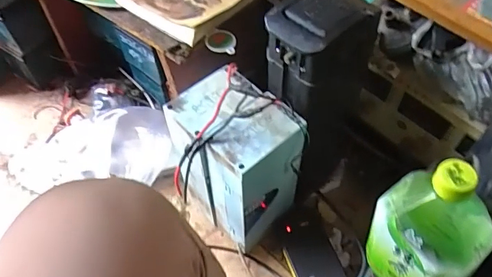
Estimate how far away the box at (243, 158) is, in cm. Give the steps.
Opposite edges: (172, 100), (290, 208)
Physical size ≈ 23.4 cm
Size in pixels = √((290 - 172)² + (208 - 100)²) = 160 px
Focal length ≈ 410 px
Depth = focal length · physical size / size in pixels = 410 · 23.4 / 160 = 60.0 cm
